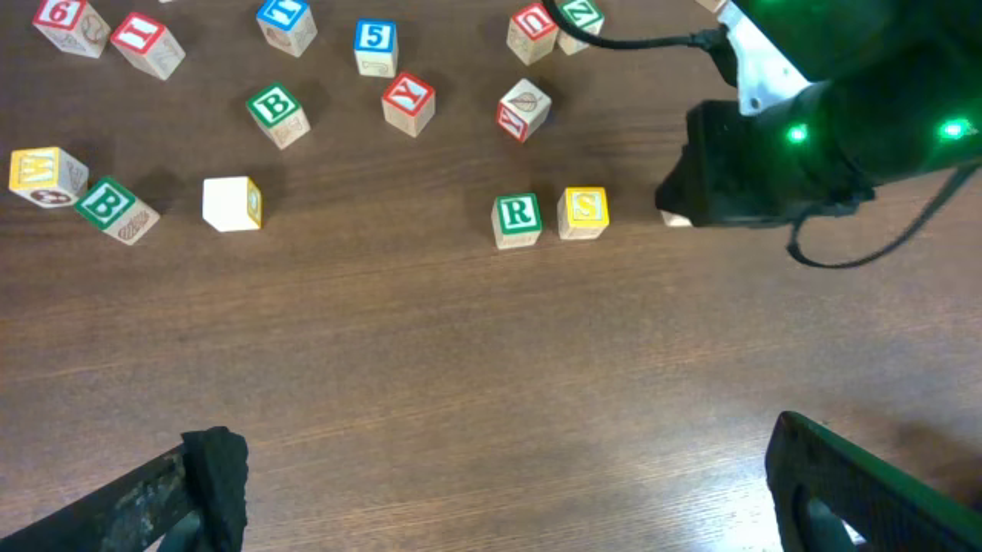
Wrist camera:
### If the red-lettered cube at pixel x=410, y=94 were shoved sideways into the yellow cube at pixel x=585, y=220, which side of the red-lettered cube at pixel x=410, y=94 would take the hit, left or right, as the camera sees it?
right

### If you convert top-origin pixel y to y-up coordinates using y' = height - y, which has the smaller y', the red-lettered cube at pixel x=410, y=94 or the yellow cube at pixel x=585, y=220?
the yellow cube

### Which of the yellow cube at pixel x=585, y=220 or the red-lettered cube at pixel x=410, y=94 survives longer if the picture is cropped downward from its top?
the yellow cube

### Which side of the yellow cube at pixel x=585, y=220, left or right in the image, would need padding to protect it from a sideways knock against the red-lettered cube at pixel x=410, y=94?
left

